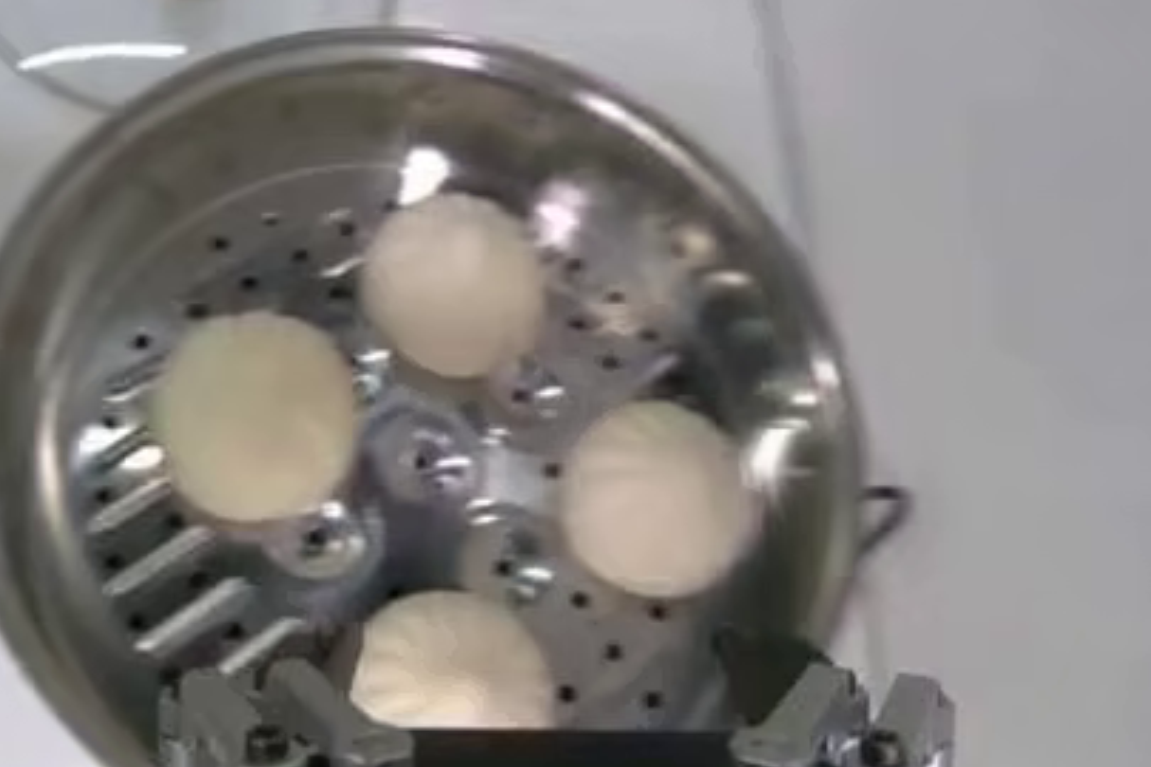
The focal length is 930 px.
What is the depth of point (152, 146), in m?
0.332
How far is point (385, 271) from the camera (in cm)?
37.0
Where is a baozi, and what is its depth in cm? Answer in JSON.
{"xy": [453, 282], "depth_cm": 36.3}
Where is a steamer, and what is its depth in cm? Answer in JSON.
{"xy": [38, 325], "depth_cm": 31.6}
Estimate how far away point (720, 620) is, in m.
0.364
